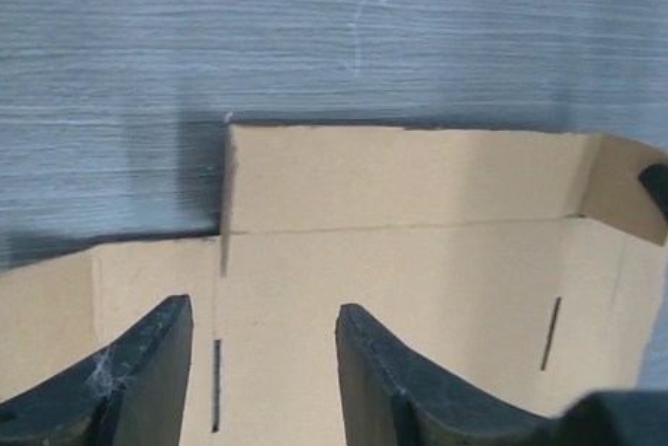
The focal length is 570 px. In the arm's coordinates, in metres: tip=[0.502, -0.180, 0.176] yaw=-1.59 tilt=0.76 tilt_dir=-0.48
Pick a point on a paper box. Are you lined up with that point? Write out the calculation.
Paper box: pixel (508, 250)
Going straight down, the gripper lands at: (139, 208)
Gap right in the image ≈ 0.248 m
Gap up in the image ≈ -0.041 m
Image right, in the arm's axes = (cos(yaw), sin(yaw)) = (cos(-1.59), sin(-1.59)) = (-0.019, -1.000)
Image up, in the arm's axes = (-sin(yaw), cos(yaw)) = (1.000, -0.019)
Move = gap right * image right + gap up * image up = 0.248 * (-0.019, -1.000) + (-0.041) * (1.000, -0.019) = (-0.046, -0.247) m
New position = tip + move = (0.502, -0.180) + (-0.046, -0.247) = (0.456, -0.427) m
Distance to move = sqrt((-0.046)^2 + (-0.247)^2) = 0.251 m
Lined up (within 0.02 m)? 0.251 >= 0.02, so no
